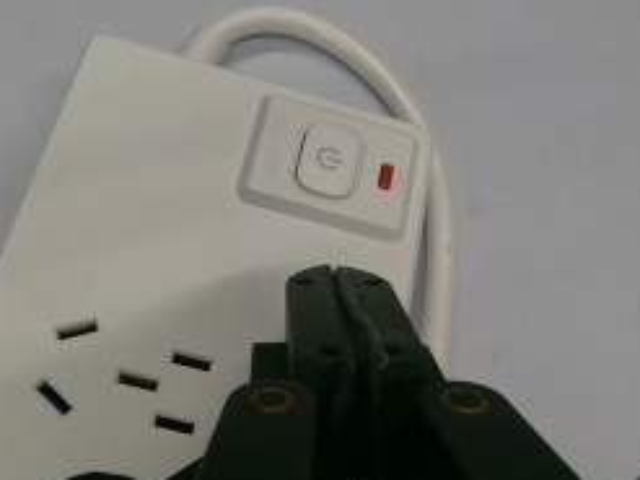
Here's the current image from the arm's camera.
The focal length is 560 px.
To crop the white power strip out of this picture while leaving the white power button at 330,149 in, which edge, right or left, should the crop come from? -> Left.
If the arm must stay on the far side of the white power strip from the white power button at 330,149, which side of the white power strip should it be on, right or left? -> Left.
